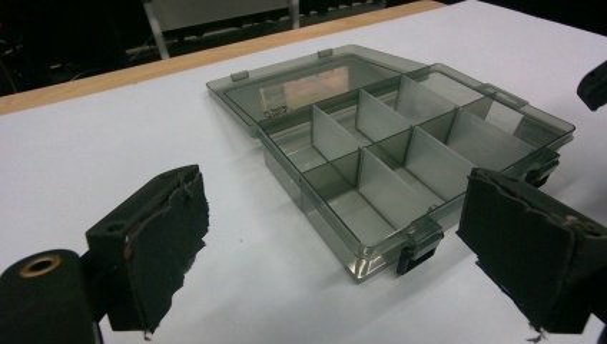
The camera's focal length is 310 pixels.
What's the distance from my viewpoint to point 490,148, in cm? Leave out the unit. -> 23.2
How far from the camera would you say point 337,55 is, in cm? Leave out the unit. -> 40.5
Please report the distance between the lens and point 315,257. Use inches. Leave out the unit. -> 7.9
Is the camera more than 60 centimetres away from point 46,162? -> No.
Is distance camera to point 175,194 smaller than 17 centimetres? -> Yes.
